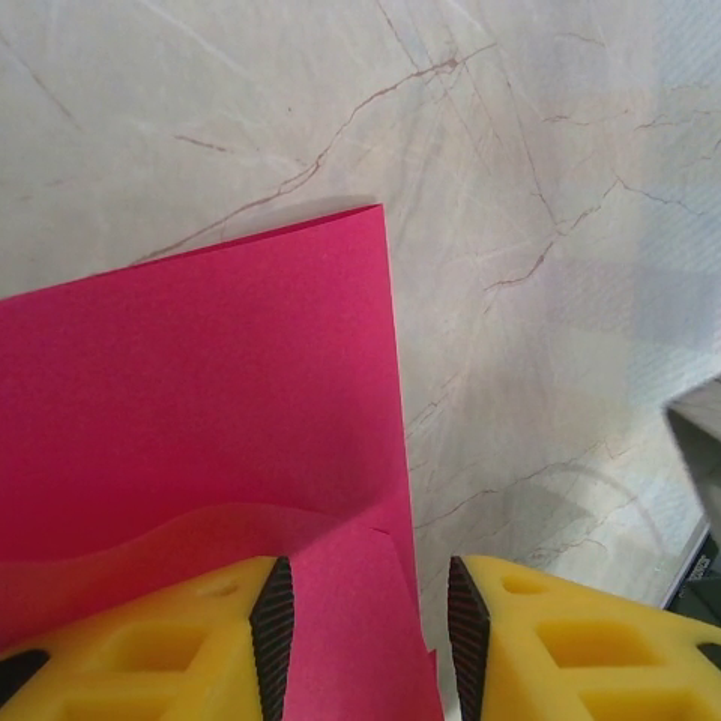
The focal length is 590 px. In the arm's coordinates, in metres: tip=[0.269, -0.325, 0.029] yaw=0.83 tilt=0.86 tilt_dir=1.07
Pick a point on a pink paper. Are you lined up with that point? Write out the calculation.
Pink paper: at (162, 391)
Going straight down, the gripper lands at: (325, 561)
Gap right in the picture ≈ -0.026 m
Gap up in the picture ≈ 0.036 m
Picture right, in the arm's axes = (cos(yaw), sin(yaw)) = (cos(0.83), sin(0.83)) = (0.675, 0.738)
Picture up, in the arm's axes = (-sin(yaw), cos(yaw)) = (-0.738, 0.675)
Move = gap right × picture right + gap up × picture up = -0.026 × (0.675, 0.738) + 0.036 × (-0.738, 0.675) = (-0.044, 0.005) m
New position = tip + move = (0.269, -0.325) + (-0.044, 0.005) = (0.225, -0.320) m
Distance to move = √((-0.044)² + 0.005²) = 0.044 m
Lined up (within 0.02 m)? 0.044 ≥ 0.02, so no
